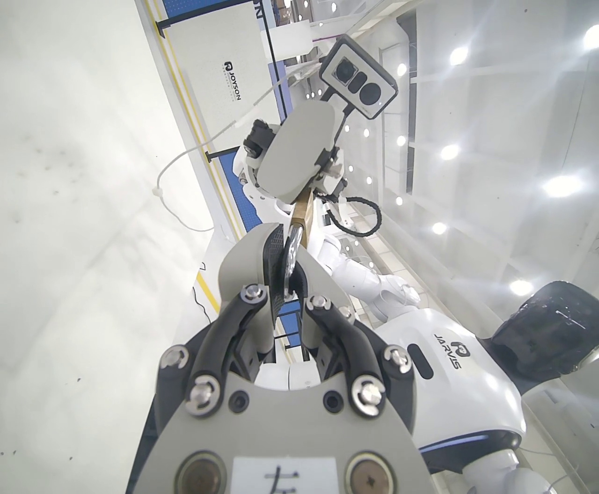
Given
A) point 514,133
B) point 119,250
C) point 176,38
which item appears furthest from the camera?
point 514,133

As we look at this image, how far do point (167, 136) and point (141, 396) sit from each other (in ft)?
1.640

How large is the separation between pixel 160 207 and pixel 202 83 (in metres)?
2.783

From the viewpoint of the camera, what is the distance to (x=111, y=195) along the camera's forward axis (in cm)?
29.2

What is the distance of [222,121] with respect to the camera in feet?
8.815

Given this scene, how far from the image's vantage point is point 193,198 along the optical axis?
0.598m

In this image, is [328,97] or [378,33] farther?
[378,33]

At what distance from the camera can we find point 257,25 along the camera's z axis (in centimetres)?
217.3

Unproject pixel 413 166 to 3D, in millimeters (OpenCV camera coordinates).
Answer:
(4499, -2974, 8086)

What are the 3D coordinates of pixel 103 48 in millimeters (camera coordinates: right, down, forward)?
(-286, -303, 307)

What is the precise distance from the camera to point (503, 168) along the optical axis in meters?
5.608

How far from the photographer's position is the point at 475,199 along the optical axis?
644.4cm

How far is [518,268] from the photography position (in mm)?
5742

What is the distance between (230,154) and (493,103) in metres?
6.883

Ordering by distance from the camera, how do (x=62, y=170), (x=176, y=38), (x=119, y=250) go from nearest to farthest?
1. (x=62, y=170)
2. (x=119, y=250)
3. (x=176, y=38)

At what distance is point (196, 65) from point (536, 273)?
8.444 meters

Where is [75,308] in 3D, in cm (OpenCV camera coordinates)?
(-21.8, 6.2, 21.3)

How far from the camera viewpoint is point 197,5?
6.636ft

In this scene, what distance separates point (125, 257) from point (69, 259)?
0.276 ft

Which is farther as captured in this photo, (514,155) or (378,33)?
(378,33)

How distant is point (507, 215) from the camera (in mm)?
5772

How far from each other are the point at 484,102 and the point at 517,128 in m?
1.109

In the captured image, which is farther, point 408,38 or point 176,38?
point 408,38
